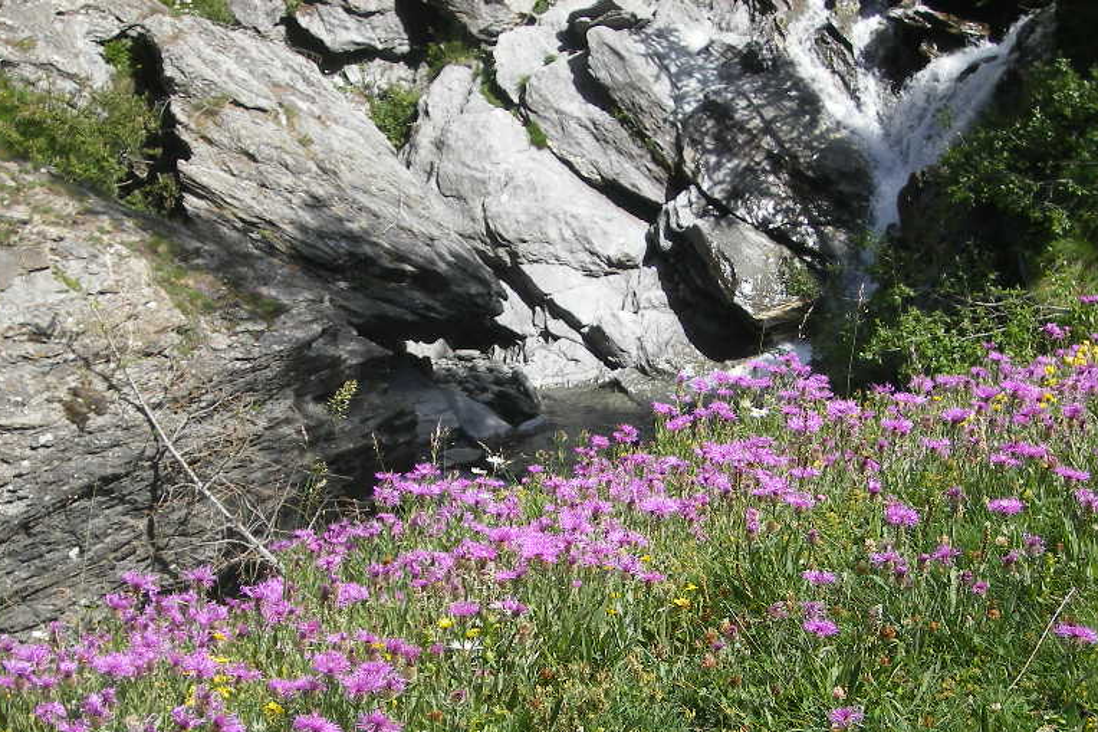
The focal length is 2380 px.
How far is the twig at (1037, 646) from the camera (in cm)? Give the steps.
Opposite edges: (1076, 588), (1007, 691)
Actual size ≈ 17.7 cm
Size in the image = √((1076 - 1007)² + (691 - 588)²) = 124 px
Distance from the camera = focal length × actual size / size in the image = 2380 × 17.7 / 124 = 339.7 cm
